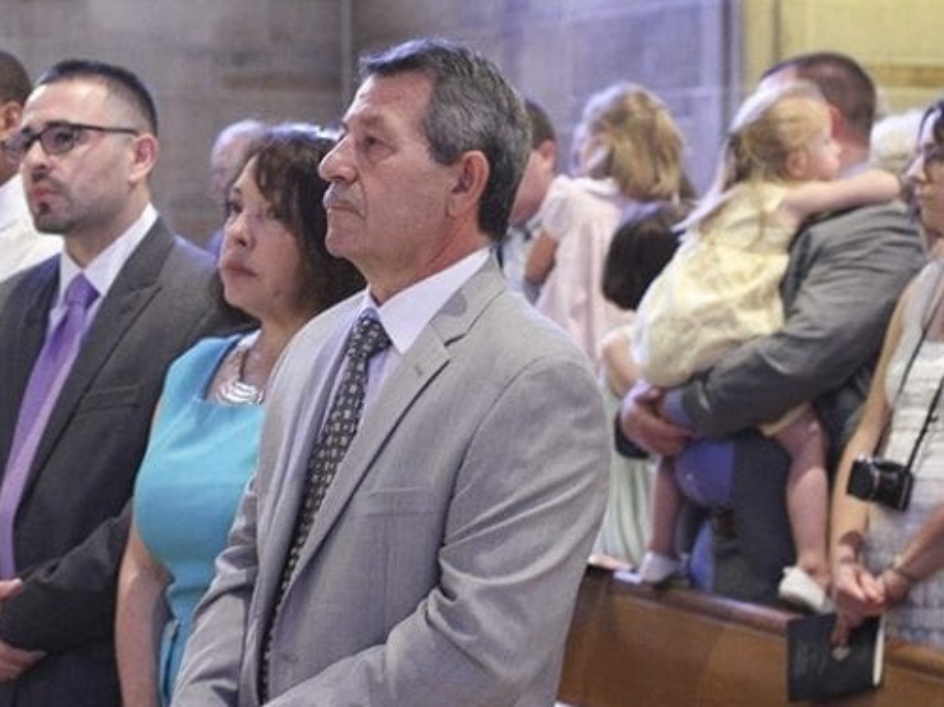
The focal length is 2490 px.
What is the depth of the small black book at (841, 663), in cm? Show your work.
Endpoints: (785, 657), (884, 657)
Actual size ~ 18.8 cm
Size in pixels = 884 - 785 = 99 px
Depth = focal length * actual size / size in pixels = 2490 * 18.8 / 99 = 472.8 cm
